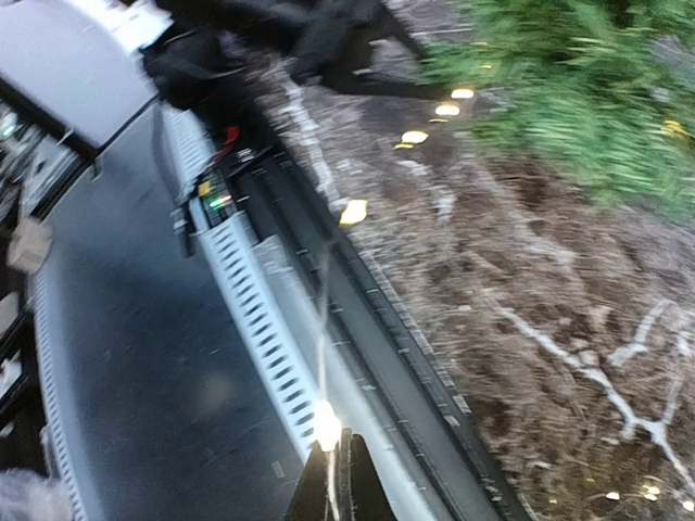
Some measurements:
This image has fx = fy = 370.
### depth of the surface at x=203, y=53
Measure in centimeters. Round it. Number only.
32

### How far off is the surface at x=614, y=465 from whoever took this picture? Measure in centimeters. Round it. Number only.
19

### From the camera's point of view, is the surface at x=459, y=302 or the surface at x=111, y=386 farther away?
surface at x=111, y=386

### please estimate depth for the surface at x=404, y=370
Measure in centimeters. Round it. Number only.
27

